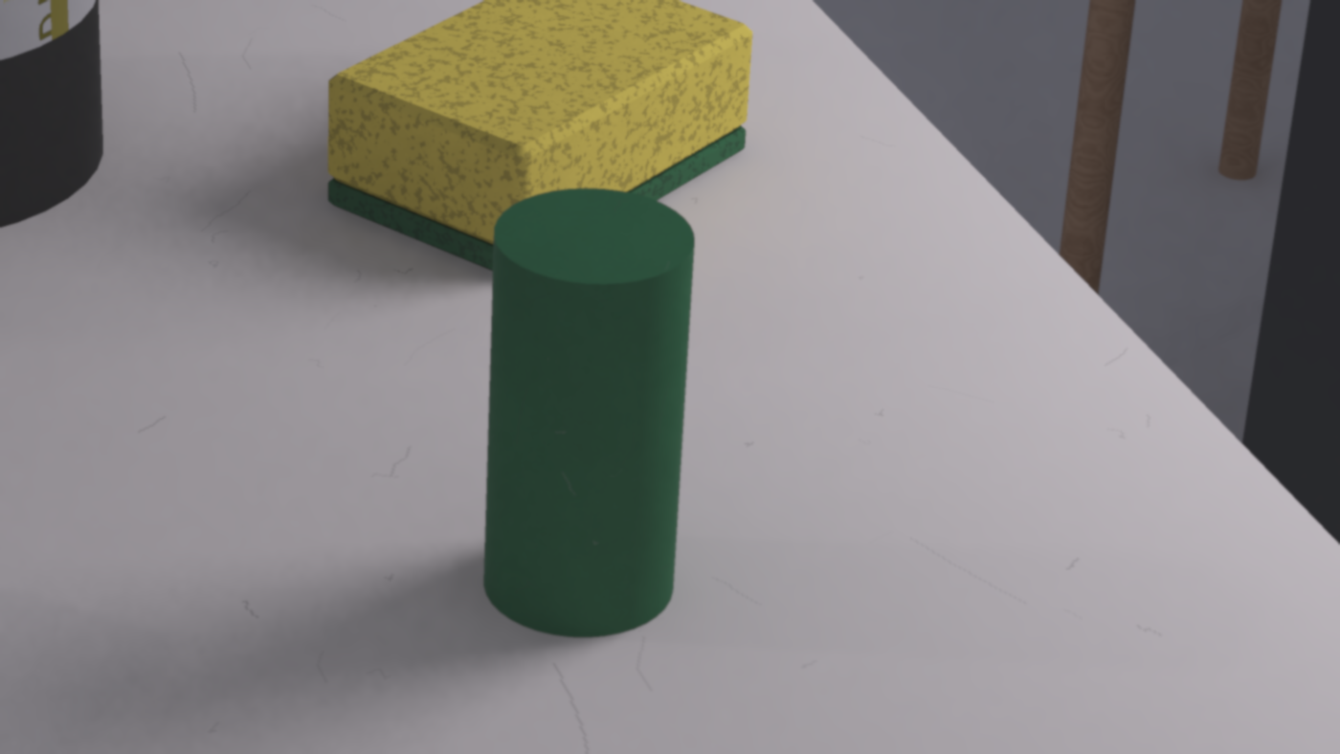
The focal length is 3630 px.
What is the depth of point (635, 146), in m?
0.80
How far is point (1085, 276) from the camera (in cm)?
230.8
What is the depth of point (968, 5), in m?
2.90
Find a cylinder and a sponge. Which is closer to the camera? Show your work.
Cylinder: pixel (586, 410), depth ≈ 64.2 cm
Sponge: pixel (534, 112), depth ≈ 78.0 cm
Compare the depths: 64.2 < 78.0
Closer to the camera: cylinder
